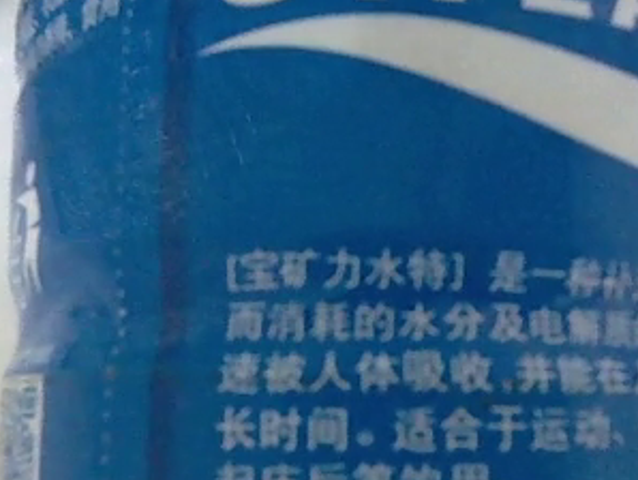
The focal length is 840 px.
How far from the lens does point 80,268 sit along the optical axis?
0.218ft

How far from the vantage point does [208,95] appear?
0.062m

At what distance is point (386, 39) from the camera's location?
0.197 ft

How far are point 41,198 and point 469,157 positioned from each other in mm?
36

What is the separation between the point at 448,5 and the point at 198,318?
2.8 centimetres

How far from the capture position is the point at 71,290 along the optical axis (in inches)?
2.64

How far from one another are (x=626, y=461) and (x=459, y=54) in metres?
0.032

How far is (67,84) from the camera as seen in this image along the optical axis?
2.74 inches

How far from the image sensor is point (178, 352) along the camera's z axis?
0.195 ft

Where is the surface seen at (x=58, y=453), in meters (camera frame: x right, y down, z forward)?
(-0.020, 0.017, 0.065)

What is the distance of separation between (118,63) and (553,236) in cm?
3.5

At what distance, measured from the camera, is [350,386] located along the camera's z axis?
0.183ft

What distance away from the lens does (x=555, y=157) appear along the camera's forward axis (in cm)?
6.0

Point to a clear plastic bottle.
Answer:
(386, 226)

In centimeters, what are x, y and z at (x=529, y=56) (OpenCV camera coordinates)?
(1.5, -1.3, 6.1)
